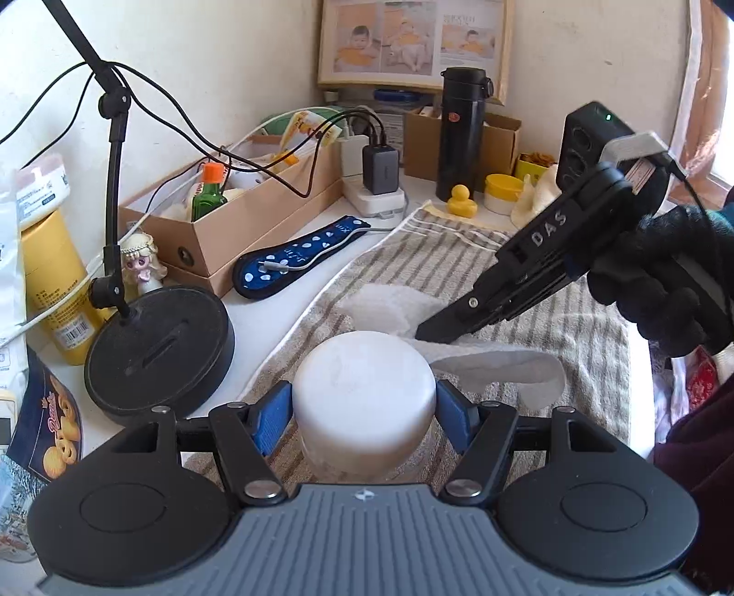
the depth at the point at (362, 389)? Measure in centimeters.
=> 12.1
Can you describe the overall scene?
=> A cluttered white table against a pale wall holds a striped cloth, an open box of odds and ends, cables and various containers. In the foreground a gripper holds a rounded white object, while a gloved hand on the right operates another black gripper. A framed set of baby photos stands at the back.
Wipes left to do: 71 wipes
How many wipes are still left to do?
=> 71 wipes
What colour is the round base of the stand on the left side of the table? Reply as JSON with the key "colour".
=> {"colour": "black"}
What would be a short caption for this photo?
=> Gripper holding a white round object
